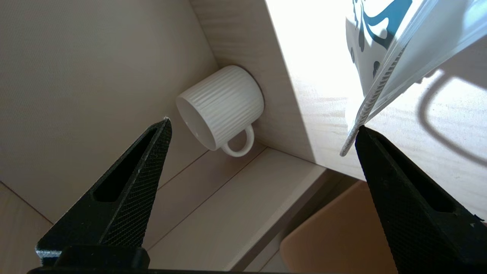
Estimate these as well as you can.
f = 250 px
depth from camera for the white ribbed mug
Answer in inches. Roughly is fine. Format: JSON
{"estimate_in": 13}

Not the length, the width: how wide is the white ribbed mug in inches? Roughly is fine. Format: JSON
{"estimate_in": 5}

